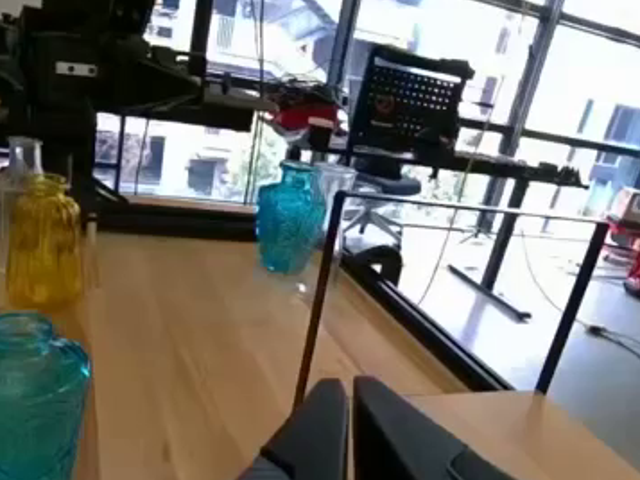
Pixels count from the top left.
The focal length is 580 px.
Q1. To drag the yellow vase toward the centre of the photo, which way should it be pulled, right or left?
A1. right

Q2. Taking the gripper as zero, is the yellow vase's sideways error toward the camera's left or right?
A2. left

